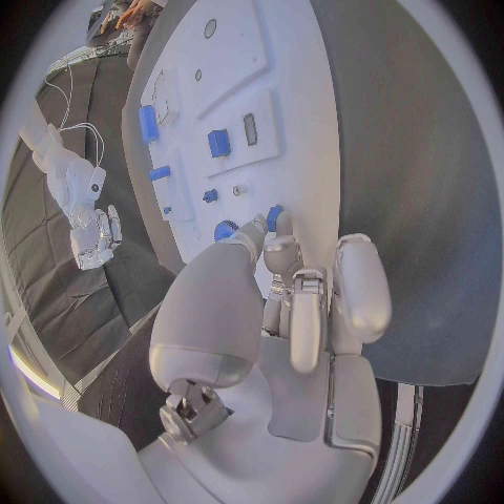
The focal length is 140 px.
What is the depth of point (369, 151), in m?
0.08
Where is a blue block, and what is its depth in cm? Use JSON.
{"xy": [217, 143], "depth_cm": 12.7}
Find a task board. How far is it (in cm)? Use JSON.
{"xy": [266, 137], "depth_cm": 11.3}
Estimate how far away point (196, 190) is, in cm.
21.6
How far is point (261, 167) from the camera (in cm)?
13.7
